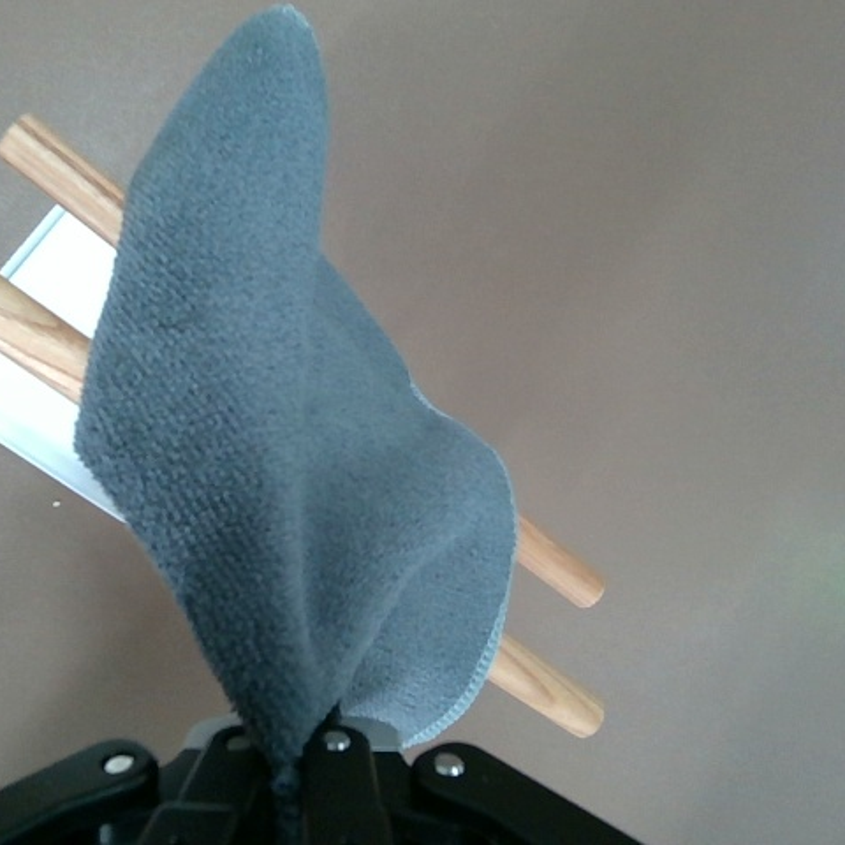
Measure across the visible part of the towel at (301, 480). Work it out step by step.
Real size ≈ 13.7 cm
Endpoints: (153, 145), (416, 741)
Apparent size = sqrt((416 - 153)^2 + (741 - 145)^2) = 651 px
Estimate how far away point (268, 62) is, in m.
0.14
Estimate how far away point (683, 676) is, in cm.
39.6
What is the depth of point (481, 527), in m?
0.16
